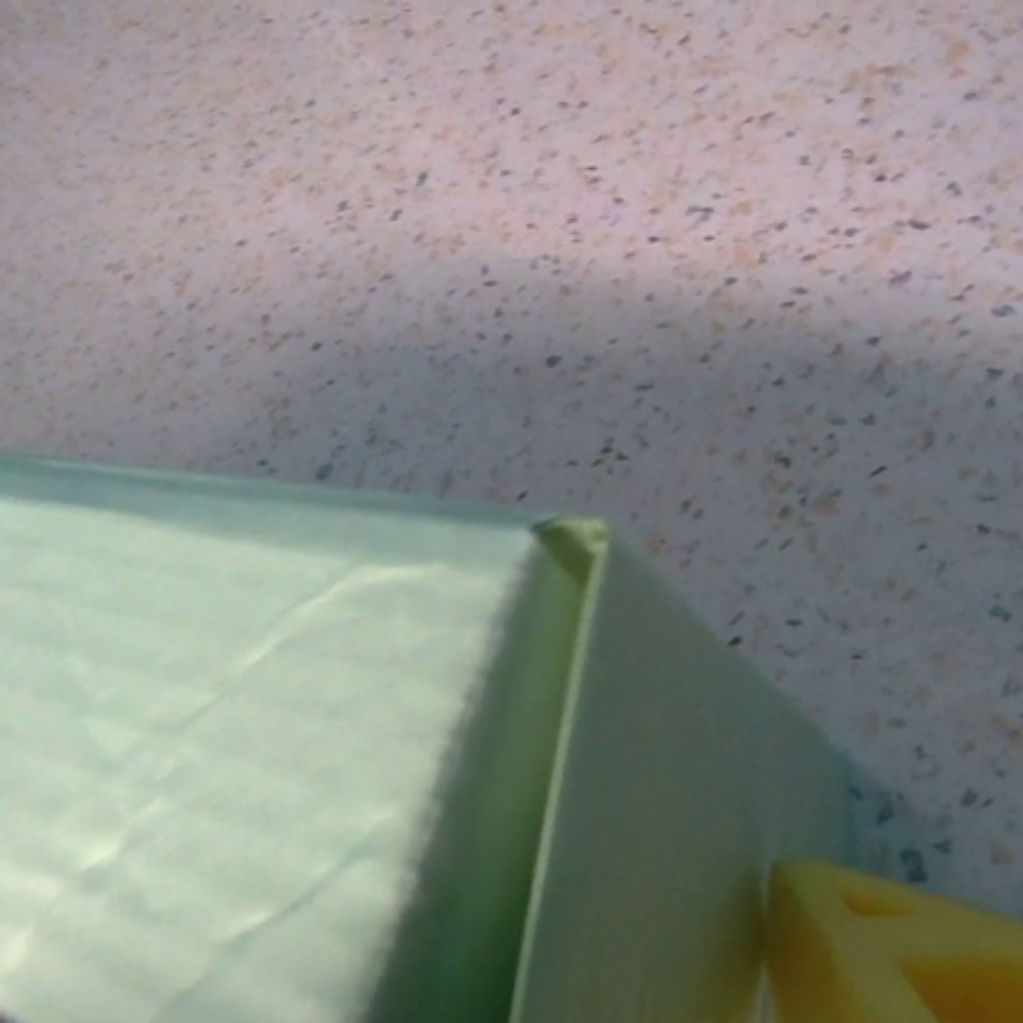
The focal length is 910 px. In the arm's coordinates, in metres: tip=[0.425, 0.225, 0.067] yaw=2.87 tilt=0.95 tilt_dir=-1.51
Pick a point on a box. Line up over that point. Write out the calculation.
Box: pixel (194, 745)
Spot straight below the gripper: (605, 905)
Gap right in the picture ≈ -0.011 m
Gap up in the picture ≈ 0.008 m
Picture right, in the arm's axes = (cos(yaw), sin(yaw)) = (cos(2.87), sin(2.87)) = (-0.963, 0.268)
Picture up, in the arm's axes = (-sin(yaw), cos(yaw)) = (-0.268, -0.963)
Move = gap right × picture right + gap up × picture up = -0.011 × (-0.963, 0.268) + 0.008 × (-0.268, -0.963) = (0.008, -0.011) m
Goal = tip + move = (0.425, 0.225) + (0.008, -0.011) = (0.433, 0.214) m
Distance to move = √(0.008² + (-0.011)²) = 0.014 m
Lined up to begin with (within 0.02 m)? 0.014 < 0.02, so yes
